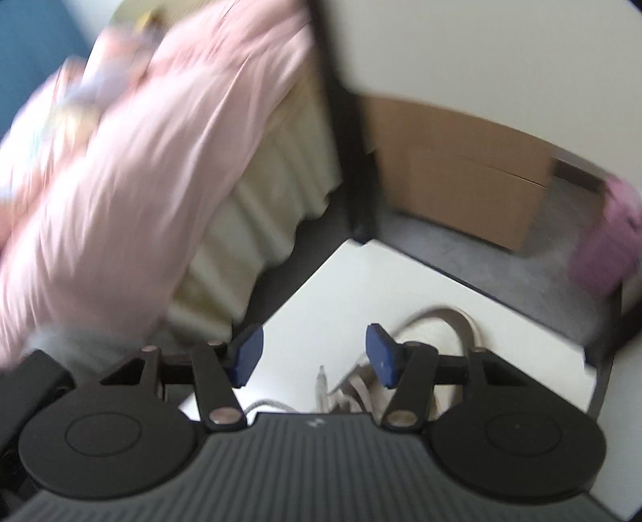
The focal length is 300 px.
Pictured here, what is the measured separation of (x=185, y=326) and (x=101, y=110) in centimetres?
67.5

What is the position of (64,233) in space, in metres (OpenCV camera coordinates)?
(-0.377, -0.038, 0.335)

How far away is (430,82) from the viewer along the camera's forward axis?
0.163 meters

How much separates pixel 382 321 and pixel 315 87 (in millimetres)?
538

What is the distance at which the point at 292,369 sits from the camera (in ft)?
0.946

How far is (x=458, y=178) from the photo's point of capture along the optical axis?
1.957 ft

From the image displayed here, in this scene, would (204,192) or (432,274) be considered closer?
(432,274)

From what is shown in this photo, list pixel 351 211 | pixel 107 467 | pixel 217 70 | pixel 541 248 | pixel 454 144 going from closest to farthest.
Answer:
pixel 107 467, pixel 351 211, pixel 217 70, pixel 454 144, pixel 541 248

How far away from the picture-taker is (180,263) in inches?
19.06

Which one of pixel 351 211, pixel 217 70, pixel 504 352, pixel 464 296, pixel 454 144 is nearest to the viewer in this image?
pixel 504 352

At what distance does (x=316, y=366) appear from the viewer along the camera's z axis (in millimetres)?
284

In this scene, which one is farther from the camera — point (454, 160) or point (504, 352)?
point (454, 160)

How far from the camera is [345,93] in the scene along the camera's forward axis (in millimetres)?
221

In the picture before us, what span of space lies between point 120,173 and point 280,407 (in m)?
0.393

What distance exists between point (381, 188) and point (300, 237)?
351 mm

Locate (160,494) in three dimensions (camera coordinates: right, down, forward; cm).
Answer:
(-2.4, 3.7, 3.1)

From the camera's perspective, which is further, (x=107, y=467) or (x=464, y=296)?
(x=464, y=296)

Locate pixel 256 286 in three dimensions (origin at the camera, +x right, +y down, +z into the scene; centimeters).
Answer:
(-13.0, 6.2, 66.6)

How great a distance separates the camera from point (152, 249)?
0.434 m

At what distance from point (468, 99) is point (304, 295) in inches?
10.03

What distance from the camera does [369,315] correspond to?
30.0 centimetres

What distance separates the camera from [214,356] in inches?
3.38

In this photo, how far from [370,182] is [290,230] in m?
0.396
